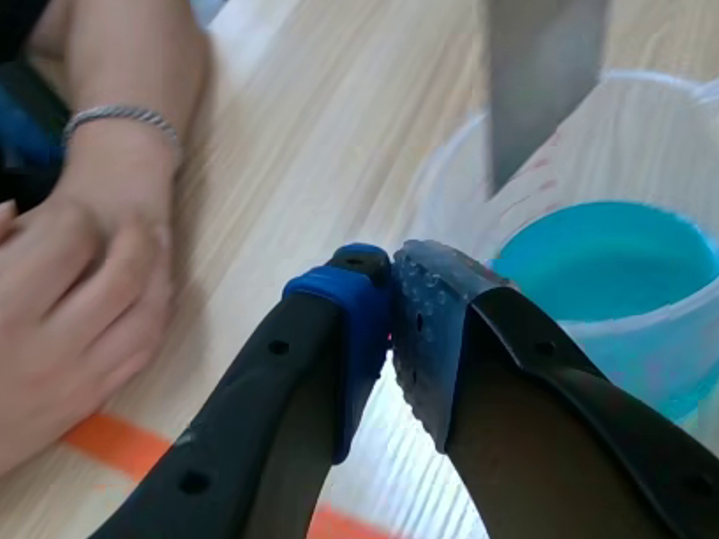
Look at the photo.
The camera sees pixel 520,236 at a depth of 254mm.
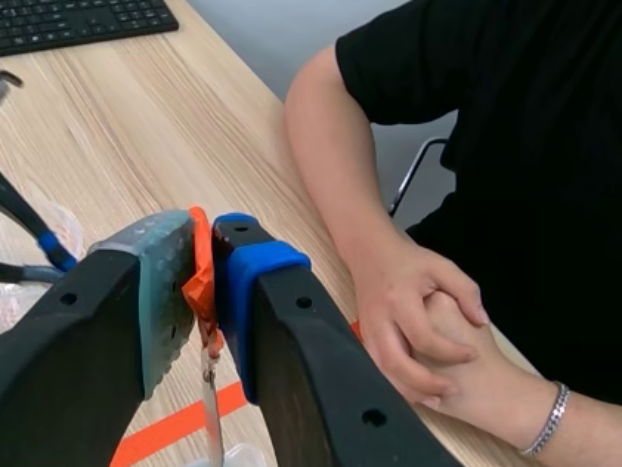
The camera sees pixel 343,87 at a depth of 640mm.
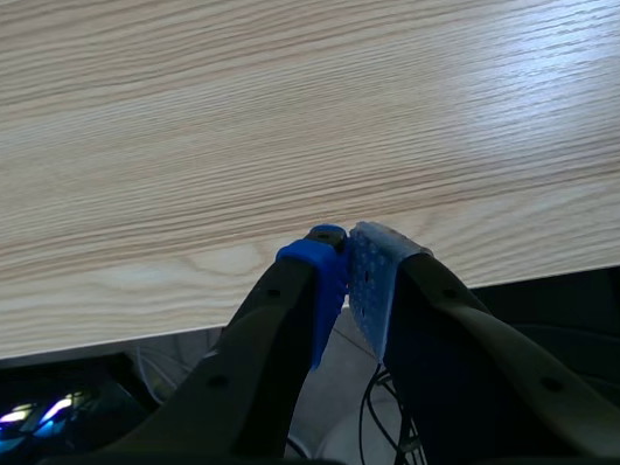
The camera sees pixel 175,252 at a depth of 217mm.
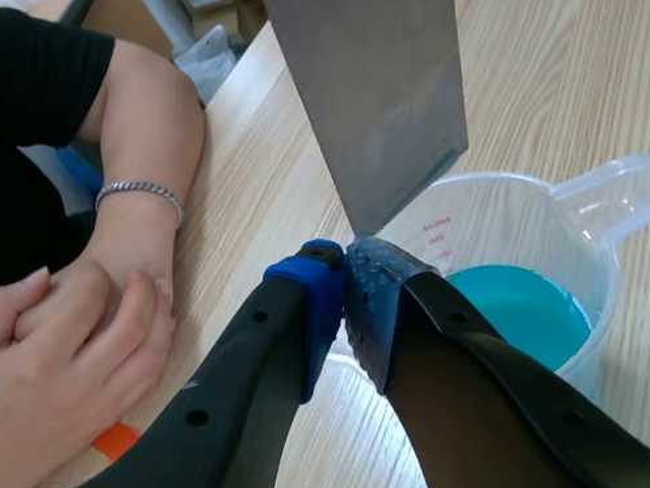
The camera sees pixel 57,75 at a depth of 456mm.
